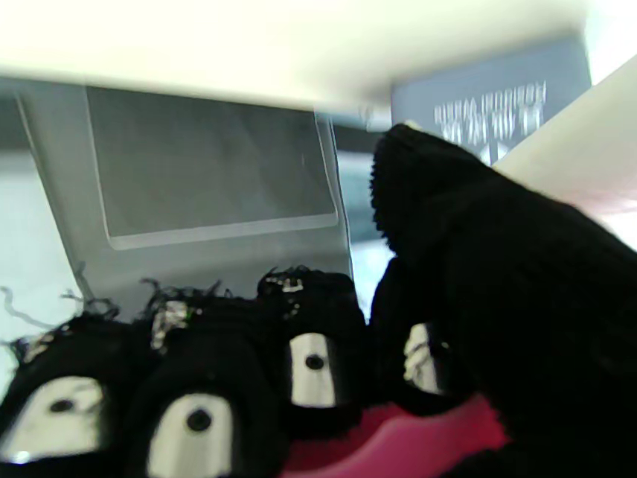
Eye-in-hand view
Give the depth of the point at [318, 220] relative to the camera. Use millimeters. I'd say 602mm.
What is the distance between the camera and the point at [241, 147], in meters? The point at [241, 147] sits about 0.538m away.
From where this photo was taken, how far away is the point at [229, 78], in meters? Its depth is about 0.406m.
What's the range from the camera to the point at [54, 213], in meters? It's about 0.397m away.
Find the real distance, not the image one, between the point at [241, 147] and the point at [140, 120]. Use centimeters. About 12.9cm apart.
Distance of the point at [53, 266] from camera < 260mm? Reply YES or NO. NO.
